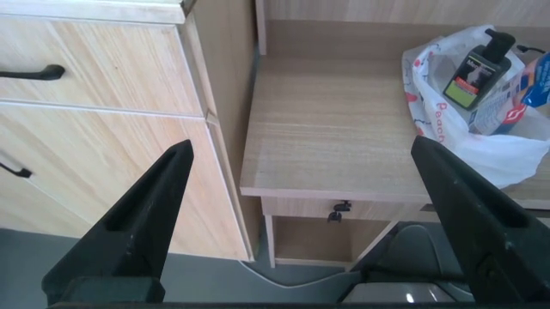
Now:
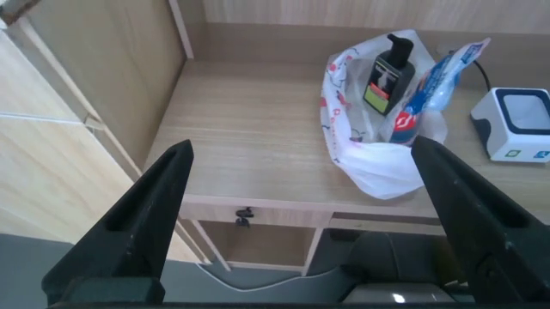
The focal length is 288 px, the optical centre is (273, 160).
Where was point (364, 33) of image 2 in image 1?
[428, 30]
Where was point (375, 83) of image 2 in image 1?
[464, 78]
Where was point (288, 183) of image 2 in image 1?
[390, 177]
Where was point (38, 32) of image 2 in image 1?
[196, 27]
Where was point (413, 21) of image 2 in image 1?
[477, 16]
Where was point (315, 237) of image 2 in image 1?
[385, 230]
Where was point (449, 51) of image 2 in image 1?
[517, 46]
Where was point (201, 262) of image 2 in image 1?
[247, 259]
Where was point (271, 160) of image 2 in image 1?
[368, 155]
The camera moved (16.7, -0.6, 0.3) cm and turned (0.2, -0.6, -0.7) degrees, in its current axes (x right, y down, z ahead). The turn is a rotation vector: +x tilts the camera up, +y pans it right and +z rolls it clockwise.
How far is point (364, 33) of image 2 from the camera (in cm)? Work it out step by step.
Match in image 1: (428, 30)
Lens distortion: small
Without the rotation = (428, 30) rotated by (-0.2, 0.6, 0.7) degrees = (433, 32)
Shift in x = 433 - 364 = 69 px
Pixels from centre = 433 - 273 = 160 px
Depth = (focal length * move right - pixels from centre * move ahead) / shift = (288 * 16.7 - 160 * 0.3) / 69 = (4809.6 - 48) / 69 = 4761.6 / 69 = 69.0 cm
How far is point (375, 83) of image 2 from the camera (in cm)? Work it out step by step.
Match in image 1: (464, 78)
Lens distortion: small
Without the rotation = (464, 78) rotated by (-0.2, 0.6, 0.7) degrees = (469, 81)
Shift in x = 469 - 375 = 94 px
Pixels from centre = 469 - 273 = 196 px
Depth = (focal length * move right - pixels from centre * move ahead) / shift = (288 * 16.7 - 196 * 0.3) / 94 = (4809.6 - 58.8) / 94 = 4750.8 / 94 = 50.5 cm
